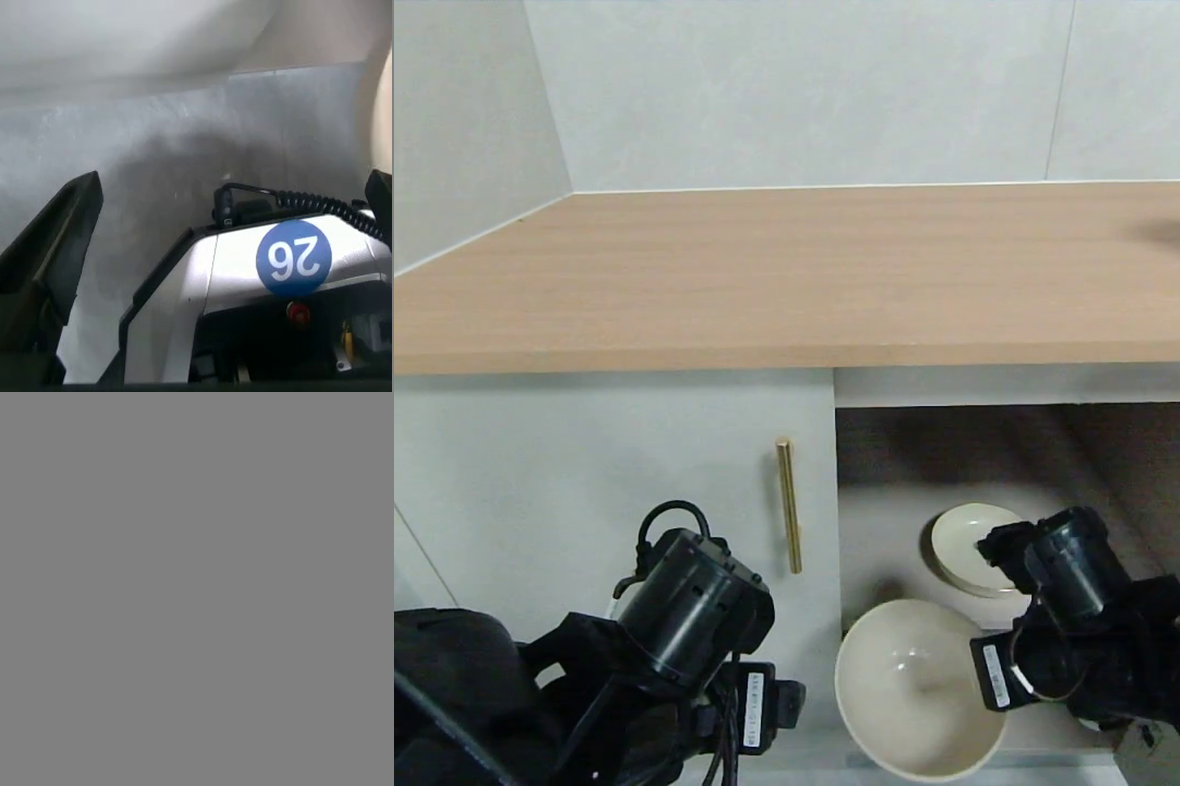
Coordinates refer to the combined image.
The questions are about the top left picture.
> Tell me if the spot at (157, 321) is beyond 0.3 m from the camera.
Yes
